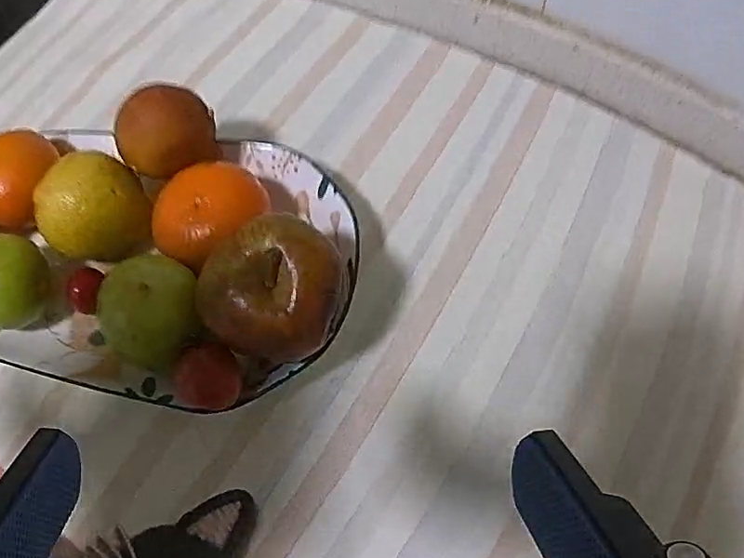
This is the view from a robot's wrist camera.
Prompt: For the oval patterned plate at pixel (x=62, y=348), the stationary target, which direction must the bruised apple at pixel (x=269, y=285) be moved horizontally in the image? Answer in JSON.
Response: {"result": "left"}

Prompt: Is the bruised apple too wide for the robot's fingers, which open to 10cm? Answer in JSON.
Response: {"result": false}

